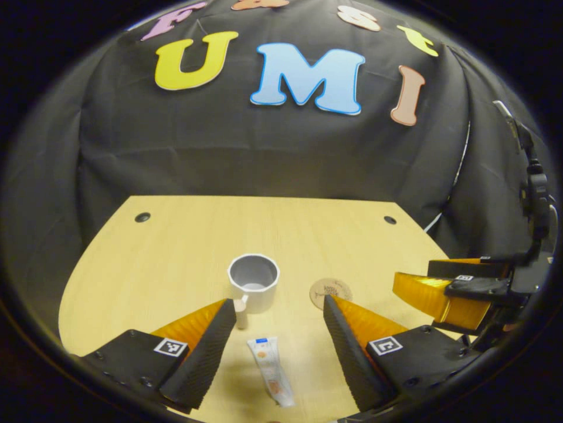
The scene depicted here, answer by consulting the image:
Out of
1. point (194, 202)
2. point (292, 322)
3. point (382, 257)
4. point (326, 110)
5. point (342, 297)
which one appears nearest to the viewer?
point (292, 322)

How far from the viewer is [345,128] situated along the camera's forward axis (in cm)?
58.8

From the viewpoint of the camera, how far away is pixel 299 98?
1.719 ft

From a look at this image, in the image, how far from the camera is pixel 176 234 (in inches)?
18.63

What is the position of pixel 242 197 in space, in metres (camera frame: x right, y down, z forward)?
(-0.151, -0.063, 0.706)

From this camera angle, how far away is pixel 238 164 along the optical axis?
666mm

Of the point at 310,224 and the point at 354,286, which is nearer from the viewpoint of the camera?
the point at 354,286

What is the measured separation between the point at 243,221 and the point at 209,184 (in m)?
0.276

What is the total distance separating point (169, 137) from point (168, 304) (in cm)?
64.9

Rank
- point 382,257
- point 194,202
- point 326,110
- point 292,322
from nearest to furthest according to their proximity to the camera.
point 292,322 → point 382,257 → point 326,110 → point 194,202

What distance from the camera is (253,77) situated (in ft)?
1.548

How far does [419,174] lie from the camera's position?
69.4cm

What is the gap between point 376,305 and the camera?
323mm

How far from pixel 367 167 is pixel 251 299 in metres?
0.688

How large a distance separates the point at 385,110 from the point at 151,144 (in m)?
0.930

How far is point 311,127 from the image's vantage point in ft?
1.938

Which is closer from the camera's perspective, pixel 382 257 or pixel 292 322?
pixel 292 322

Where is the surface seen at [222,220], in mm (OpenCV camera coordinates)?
(-184, 32, 559)

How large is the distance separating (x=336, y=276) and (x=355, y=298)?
78 mm

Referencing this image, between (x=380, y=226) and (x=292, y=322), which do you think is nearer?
(x=292, y=322)

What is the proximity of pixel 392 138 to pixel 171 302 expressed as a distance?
0.912 meters

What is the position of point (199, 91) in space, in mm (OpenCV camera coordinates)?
(-293, -485, 483)

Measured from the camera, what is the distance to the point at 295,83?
488mm
